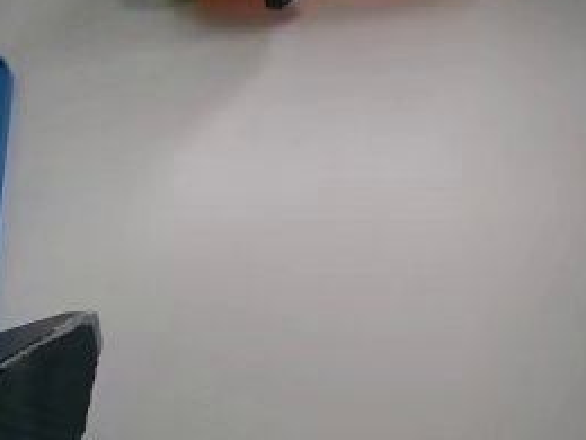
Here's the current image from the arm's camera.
Query: Under 18 cm from the camera, the surface at (x=210, y=53)? Format: JSON
Result: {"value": false}
Query: At what distance from the camera does the surface at (x=379, y=168) appear? (Unit: centimetres) Round it. Format: JSON
Result: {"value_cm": 23}
Query: The surface at (x=510, y=396) is it farther from camera than the surface at (x=82, y=195)? Format: JSON
Result: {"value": false}
Query: Estimate, in the real 3D scene, the distance from the surface at (x=82, y=195) to the surface at (x=147, y=82). (Unit: centimetres) Round it. Format: JSON
Result: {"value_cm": 5}
